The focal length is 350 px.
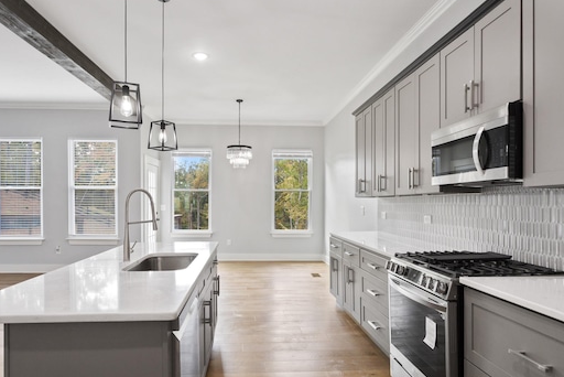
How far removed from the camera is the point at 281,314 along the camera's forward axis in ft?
13.3

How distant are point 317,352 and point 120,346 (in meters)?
2.15

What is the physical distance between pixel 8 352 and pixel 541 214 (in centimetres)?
275

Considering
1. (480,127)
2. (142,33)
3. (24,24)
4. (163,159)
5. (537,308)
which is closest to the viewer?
(537,308)

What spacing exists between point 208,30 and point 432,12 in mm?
2012

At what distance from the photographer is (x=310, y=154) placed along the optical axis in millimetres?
7607

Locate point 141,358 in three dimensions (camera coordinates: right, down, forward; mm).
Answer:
(-563, 679, 1359)

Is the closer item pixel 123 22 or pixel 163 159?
pixel 123 22

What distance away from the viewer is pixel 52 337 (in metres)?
1.32

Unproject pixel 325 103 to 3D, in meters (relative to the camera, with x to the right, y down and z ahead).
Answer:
(0.73, -1.47, 6.14)

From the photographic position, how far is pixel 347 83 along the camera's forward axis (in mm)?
5082

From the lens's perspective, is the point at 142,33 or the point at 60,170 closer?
the point at 142,33

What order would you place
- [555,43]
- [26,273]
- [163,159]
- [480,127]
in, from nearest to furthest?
[555,43] → [480,127] → [26,273] → [163,159]

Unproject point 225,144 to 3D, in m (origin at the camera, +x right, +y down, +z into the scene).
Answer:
(-1.22, -0.93, 7.39)

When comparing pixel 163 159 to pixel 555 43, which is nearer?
pixel 555 43

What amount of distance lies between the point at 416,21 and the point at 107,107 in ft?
17.0

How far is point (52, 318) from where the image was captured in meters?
1.28

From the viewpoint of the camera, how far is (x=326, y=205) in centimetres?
739

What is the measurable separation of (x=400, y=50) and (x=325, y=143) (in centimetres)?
377

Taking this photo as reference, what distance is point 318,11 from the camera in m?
3.08

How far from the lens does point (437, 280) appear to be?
200cm

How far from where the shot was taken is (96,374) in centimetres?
134

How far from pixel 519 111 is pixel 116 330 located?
2.17 m
